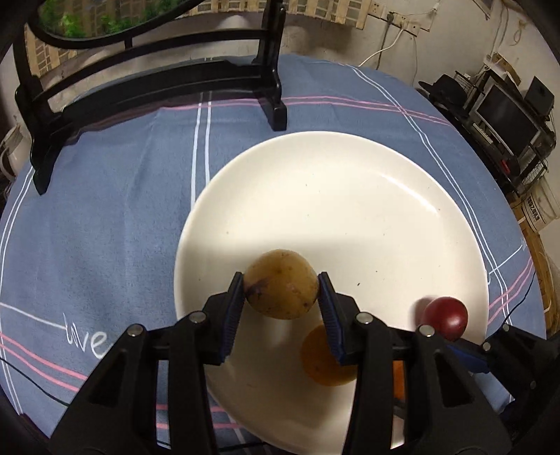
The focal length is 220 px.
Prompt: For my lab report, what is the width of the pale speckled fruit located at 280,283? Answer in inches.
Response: 1.5 in

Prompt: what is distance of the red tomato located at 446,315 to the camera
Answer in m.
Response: 0.102 m

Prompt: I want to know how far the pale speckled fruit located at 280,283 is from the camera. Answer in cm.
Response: 10.1 cm

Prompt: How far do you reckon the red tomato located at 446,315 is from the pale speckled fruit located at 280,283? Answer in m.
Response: 0.116 m

